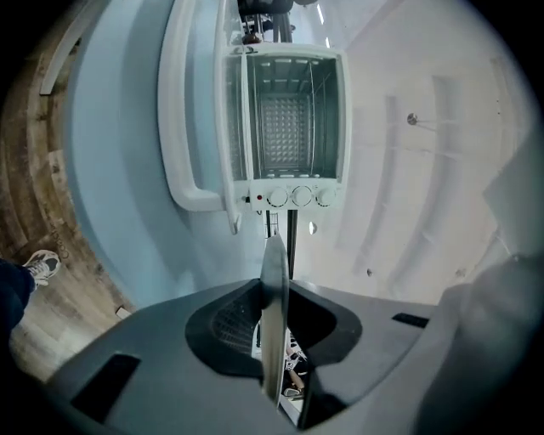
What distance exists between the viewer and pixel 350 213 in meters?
4.055

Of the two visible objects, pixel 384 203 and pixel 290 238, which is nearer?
pixel 290 238

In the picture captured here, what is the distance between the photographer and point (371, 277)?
115.93 inches

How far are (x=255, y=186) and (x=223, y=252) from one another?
0.176 meters

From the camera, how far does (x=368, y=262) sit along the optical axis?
317.4cm

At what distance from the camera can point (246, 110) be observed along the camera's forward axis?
0.231 meters

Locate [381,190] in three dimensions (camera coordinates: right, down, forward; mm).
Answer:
(2891, -710, 2723)

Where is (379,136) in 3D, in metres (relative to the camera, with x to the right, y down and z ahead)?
(2.787, -2.089, 2.377)

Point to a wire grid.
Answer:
(285,128)

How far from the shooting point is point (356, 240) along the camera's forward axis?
3.753 meters

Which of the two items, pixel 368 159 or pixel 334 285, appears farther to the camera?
pixel 334 285

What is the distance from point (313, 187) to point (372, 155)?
4.005 meters

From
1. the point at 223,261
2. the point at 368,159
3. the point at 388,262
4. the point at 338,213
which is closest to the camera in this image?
the point at 223,261

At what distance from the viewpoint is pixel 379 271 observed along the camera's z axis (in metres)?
2.707

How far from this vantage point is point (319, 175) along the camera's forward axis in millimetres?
334

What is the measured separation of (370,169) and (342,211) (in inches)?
73.30

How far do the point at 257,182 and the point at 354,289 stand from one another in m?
4.844

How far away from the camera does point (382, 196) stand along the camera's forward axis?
8.838 feet
